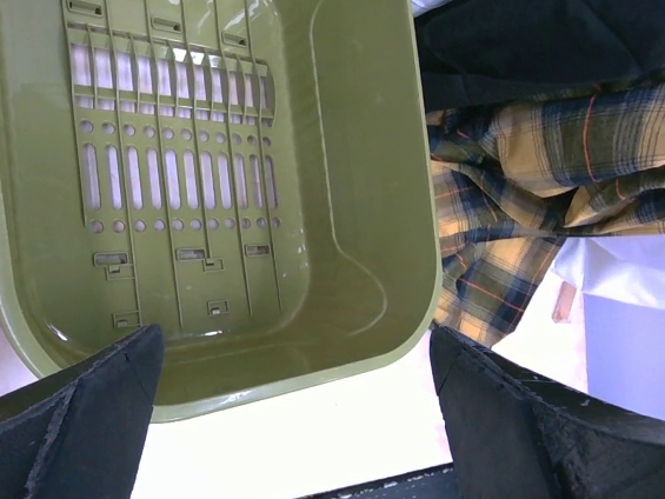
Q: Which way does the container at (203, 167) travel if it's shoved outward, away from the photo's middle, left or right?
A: Left
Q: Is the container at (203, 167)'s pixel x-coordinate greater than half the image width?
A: No
